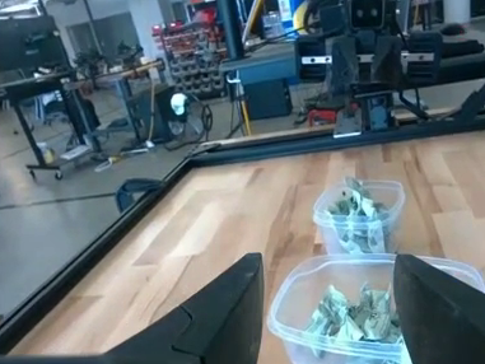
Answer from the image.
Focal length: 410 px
### How much do the fingers need to go left or right to get in line with the larger container at <344, 271> (mm)? Roughly is fine.
28 mm to the right

### What distance along the pointing axis separates the jaws from the larger container at <344, 271> (mm)? Roughly is fine.
174 mm

